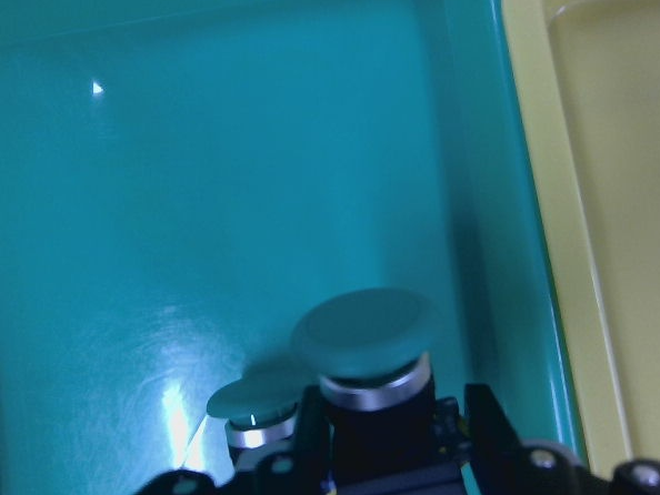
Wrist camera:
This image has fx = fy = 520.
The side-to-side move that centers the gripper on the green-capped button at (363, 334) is 1.0 cm to the left.
